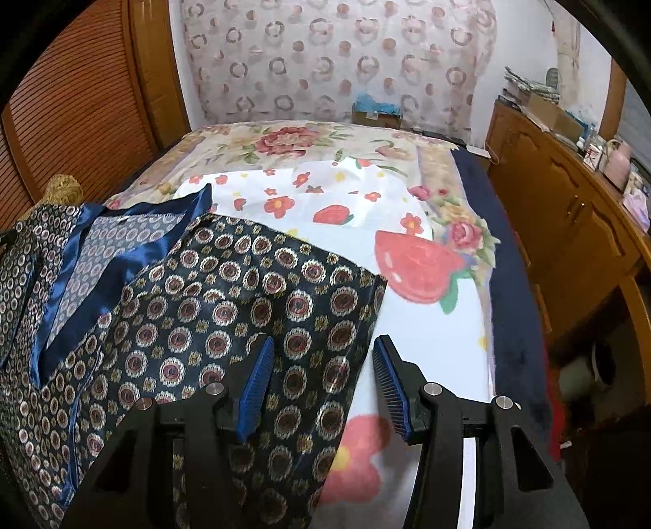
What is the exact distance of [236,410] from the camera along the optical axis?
0.217 ft

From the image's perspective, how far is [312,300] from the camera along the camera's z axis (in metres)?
0.12

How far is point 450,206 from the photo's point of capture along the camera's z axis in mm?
599

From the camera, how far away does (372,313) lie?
120 mm

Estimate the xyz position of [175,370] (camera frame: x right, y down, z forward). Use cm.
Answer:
(-7.6, 4.7, 10.4)

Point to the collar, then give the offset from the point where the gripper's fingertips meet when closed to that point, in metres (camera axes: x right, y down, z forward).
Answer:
[140, 263], offset (-0.128, -0.046, 0.009)

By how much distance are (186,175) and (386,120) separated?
114.3cm

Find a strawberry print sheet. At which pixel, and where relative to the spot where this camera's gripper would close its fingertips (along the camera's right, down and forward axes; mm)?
(407,265), offset (46, -43, 13)

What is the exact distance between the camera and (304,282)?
13.2 centimetres

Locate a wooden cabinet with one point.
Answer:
[569,227]

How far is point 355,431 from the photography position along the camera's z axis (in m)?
0.09

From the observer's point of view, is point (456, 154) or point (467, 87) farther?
point (467, 87)

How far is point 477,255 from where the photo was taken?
48.7 centimetres

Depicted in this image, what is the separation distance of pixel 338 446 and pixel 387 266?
0.320 ft

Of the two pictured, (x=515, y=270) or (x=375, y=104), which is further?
(x=375, y=104)

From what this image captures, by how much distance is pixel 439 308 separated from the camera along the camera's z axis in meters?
0.12

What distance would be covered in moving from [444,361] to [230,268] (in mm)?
127

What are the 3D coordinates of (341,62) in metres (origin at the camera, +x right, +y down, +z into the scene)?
(0.093, -1.369, 1.173)

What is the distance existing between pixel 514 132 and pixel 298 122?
1235 millimetres

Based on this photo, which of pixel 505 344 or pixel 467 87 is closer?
pixel 505 344
